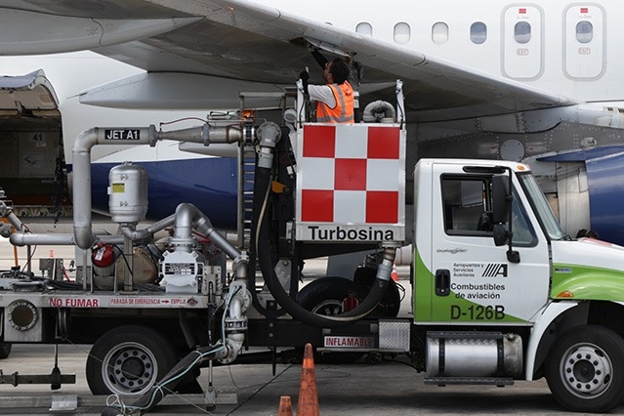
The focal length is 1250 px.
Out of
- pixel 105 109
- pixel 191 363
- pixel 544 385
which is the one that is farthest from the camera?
pixel 105 109

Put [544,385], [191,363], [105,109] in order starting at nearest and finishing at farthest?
1. [191,363]
2. [544,385]
3. [105,109]

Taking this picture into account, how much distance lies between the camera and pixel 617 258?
11.1 m

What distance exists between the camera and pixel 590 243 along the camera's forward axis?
11.3m

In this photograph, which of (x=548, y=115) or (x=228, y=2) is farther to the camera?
(x=548, y=115)

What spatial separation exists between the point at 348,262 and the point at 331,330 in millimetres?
3096

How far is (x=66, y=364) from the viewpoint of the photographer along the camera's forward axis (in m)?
15.2

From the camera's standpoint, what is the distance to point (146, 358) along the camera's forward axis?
11.2 m

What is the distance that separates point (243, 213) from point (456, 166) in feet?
6.55

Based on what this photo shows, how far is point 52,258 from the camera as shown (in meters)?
14.0

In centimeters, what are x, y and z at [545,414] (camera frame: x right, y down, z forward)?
(204, 180, 1084)

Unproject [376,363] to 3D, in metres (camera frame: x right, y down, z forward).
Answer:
(0.72, 1.74, 13.86)

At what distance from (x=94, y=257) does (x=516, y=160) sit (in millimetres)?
5454

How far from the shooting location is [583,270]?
10.9m

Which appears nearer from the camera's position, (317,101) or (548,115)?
(317,101)

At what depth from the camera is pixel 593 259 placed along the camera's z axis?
10997mm

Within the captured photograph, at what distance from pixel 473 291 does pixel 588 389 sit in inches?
51.9

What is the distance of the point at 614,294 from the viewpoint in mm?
10889

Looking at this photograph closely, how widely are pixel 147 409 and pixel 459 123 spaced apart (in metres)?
5.90

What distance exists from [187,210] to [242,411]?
2.05 m

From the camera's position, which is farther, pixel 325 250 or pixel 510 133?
pixel 510 133

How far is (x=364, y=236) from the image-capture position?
36.3 ft

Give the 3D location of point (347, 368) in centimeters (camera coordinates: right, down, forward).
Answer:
(42, 191, 1476)
